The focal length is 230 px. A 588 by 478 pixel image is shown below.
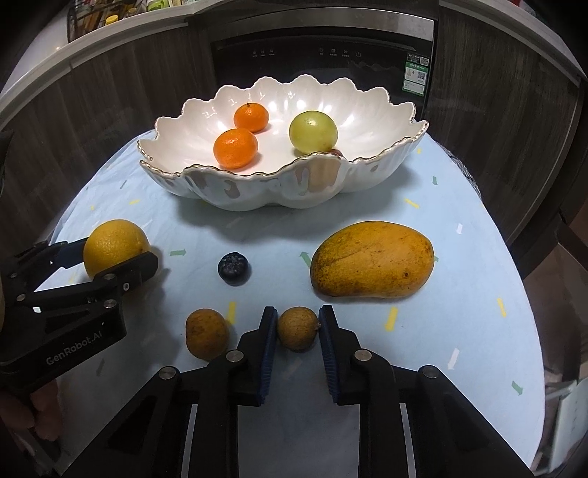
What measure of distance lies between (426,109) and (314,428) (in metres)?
0.51

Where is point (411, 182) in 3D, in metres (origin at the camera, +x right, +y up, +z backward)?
(0.116, 0.073, -0.202)

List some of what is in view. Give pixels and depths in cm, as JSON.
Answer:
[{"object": "green plum-like fruit", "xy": [312, 132], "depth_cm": 19.2}, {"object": "scalloped white bowl", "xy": [257, 191], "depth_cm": 12.9}, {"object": "mango", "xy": [371, 259], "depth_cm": 11.4}, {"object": "small brown longan", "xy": [297, 328], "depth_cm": 10.6}, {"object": "dark blueberry", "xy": [234, 268], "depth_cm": 14.2}]

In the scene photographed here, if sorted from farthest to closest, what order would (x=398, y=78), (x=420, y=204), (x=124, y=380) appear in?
(x=398, y=78) → (x=420, y=204) → (x=124, y=380)

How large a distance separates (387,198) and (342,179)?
0.265ft

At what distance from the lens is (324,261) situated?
125mm

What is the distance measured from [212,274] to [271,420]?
4.04 inches

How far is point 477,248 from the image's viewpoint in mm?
147

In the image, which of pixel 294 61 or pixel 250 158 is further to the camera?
pixel 294 61

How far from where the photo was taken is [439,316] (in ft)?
0.39

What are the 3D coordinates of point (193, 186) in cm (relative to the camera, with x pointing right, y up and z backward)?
(-6.4, 4.1, -12.5)

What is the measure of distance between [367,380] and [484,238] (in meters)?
0.18

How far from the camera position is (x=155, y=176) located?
131mm

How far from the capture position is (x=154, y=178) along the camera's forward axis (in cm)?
14.0

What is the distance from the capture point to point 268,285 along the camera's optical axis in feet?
0.47

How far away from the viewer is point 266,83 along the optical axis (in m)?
0.27

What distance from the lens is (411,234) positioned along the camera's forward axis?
0.12 metres
